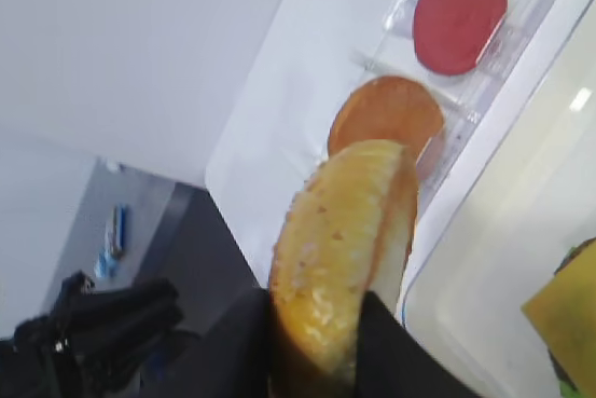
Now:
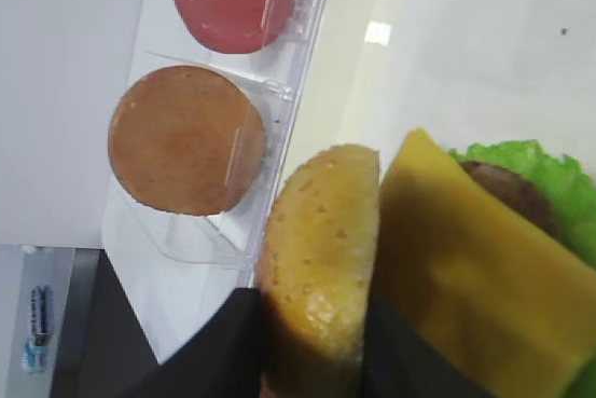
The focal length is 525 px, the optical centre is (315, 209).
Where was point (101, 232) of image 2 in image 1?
[205, 174]
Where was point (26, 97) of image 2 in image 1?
[177, 41]
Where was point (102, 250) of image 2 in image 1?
[205, 191]
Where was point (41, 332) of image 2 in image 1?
[119, 247]
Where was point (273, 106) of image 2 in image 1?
[457, 123]
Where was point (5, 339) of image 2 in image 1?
[62, 242]
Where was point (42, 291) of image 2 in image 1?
[123, 210]
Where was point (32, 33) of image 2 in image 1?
out of view
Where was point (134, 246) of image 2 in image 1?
[250, 196]
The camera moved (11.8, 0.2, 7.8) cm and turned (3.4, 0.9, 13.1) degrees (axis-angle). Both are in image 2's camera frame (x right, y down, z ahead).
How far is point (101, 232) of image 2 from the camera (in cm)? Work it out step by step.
In image 1: (205, 174)
Lens distortion: small
With the camera's turn undone = (205, 174) rotated by (-3.4, -0.9, -13.1) degrees = (195, 232)
Shift in x = 195 - 101 = 94 px
Pixels from centre = 195 - 315 = -120 px
Depth = (focal length * move right - pixels from centre * move ahead) / shift = (525 * 11.8 - (-120) * 7.8) / 94 = (6195 - (-936)) / 94 = 7131 / 94 = 75.9 cm
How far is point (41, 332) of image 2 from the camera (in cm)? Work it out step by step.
In image 1: (119, 247)
Lens distortion: small
With the camera's turn undone = (119, 247) rotated by (-3.4, -0.9, -13.1) degrees = (125, 324)
Shift in x = 125 - 41 = 84 px
Pixels from centre = 125 - 315 = -190 px
Depth = (focal length * move right - pixels from centre * move ahead) / shift = (525 * 11.8 - (-190) * 7.8) / 84 = (6195 - (-1482)) / 84 = 7677 / 84 = 91.4 cm
